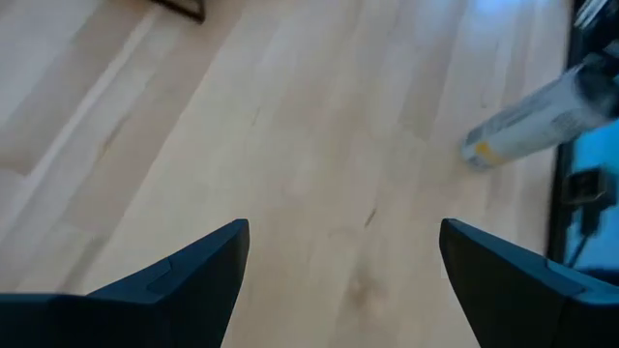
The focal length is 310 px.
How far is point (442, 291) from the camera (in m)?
0.350
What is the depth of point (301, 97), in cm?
37.7
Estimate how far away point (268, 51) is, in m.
0.384
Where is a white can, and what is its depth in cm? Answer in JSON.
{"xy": [571, 106], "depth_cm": 26.3}
